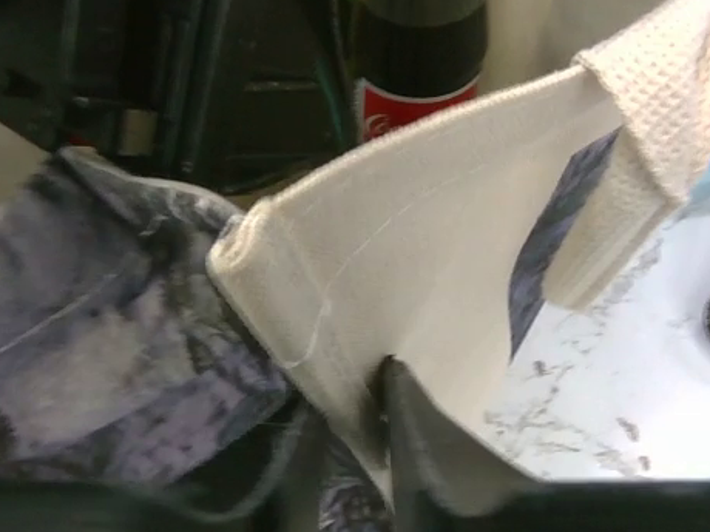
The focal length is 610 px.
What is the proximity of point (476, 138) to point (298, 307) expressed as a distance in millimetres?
46

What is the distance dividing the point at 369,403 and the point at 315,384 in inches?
1.03

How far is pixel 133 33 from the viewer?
120 millimetres

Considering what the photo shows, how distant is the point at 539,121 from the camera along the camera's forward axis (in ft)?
0.404

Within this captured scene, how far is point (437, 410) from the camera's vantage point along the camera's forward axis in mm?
108

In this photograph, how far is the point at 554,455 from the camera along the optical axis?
344 mm

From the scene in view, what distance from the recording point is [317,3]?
0.470 ft

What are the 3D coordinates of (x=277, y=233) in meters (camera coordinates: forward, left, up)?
(0.089, 0.011, 0.005)

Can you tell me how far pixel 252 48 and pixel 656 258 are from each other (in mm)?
375

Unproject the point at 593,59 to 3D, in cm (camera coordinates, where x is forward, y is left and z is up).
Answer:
(11.7, -4.6, 4.0)

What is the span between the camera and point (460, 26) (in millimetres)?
242

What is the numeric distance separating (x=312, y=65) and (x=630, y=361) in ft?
1.005

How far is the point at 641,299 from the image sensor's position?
39.5 cm

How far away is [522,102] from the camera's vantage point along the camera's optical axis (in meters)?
0.114

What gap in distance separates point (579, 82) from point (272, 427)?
89 millimetres

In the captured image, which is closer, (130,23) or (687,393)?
(130,23)

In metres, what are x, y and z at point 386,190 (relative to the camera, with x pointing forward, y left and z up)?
(0.106, -0.006, 0.013)

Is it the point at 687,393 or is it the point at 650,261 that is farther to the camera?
the point at 650,261

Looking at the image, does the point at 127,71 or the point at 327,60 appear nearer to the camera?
the point at 127,71

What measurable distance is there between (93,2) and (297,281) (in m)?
0.059

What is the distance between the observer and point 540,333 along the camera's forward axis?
15.07 inches

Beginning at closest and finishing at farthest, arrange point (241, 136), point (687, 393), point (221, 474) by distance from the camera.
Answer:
point (221, 474) < point (241, 136) < point (687, 393)

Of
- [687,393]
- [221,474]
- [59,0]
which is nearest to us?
[221,474]
